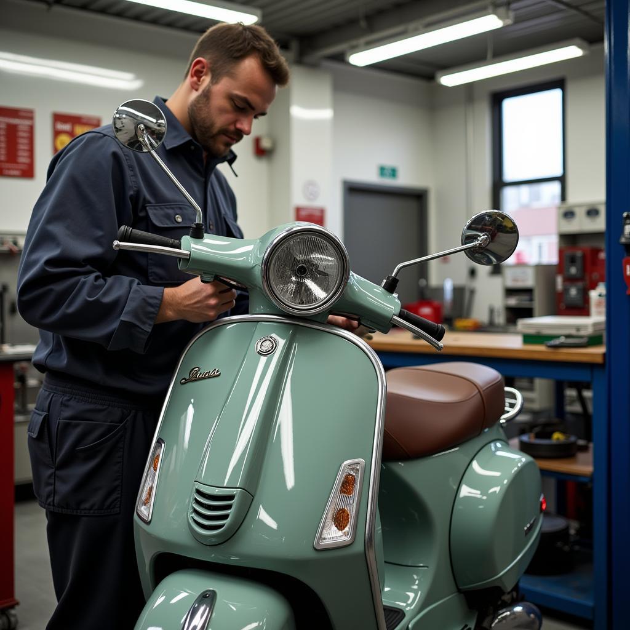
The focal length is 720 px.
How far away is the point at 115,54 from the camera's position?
5844 mm

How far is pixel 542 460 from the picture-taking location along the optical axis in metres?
2.65

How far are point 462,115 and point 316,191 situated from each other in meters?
2.35

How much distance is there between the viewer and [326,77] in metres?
6.95

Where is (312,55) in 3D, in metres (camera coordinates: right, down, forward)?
(-0.02, -2.45, 6.75)

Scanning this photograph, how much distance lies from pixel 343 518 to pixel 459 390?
2.20 ft

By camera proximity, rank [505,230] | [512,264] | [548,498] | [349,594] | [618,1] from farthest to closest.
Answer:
[512,264], [548,498], [618,1], [505,230], [349,594]

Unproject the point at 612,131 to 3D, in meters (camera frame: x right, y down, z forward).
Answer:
(0.94, -0.58, 2.27)

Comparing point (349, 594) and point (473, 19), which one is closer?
point (349, 594)

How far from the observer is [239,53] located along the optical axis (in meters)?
1.44

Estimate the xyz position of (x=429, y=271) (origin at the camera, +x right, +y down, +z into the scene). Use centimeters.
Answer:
(133, -51, 836)

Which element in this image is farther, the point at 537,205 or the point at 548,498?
the point at 537,205

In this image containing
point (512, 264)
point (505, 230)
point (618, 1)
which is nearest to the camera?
point (505, 230)

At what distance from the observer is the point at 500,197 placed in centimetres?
790

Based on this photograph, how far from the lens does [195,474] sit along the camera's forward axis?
3.65 ft

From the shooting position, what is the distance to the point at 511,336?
11.2 feet

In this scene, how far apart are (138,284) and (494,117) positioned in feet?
24.3

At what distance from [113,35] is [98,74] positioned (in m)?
0.40

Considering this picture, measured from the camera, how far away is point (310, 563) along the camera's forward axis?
1053mm

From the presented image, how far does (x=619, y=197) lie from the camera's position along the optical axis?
7.40 feet

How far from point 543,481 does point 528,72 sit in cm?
498

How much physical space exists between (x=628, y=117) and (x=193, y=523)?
1.88m

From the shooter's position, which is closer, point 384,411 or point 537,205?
point 384,411
